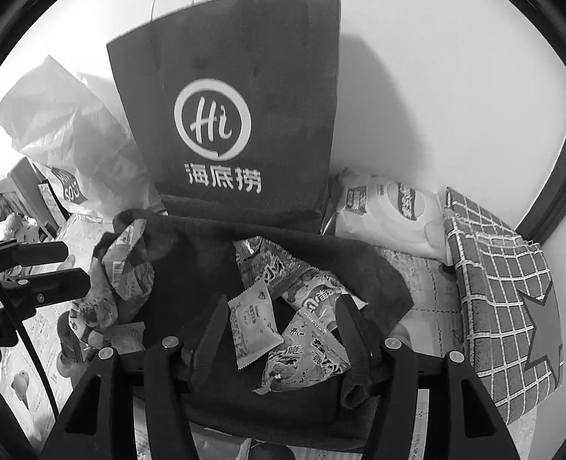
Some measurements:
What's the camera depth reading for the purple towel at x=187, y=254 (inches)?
10.6 inches.
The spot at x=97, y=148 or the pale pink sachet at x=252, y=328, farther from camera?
The spot at x=97, y=148.
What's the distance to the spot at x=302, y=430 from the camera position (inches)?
5.4 inches.
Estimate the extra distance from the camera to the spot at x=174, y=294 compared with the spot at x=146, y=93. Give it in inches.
2.5 inches.
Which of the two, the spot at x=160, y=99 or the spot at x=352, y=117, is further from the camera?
The spot at x=352, y=117.
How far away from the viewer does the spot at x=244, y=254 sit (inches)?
8.6 inches.
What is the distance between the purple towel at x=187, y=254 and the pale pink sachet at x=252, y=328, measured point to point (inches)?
5.4 inches.
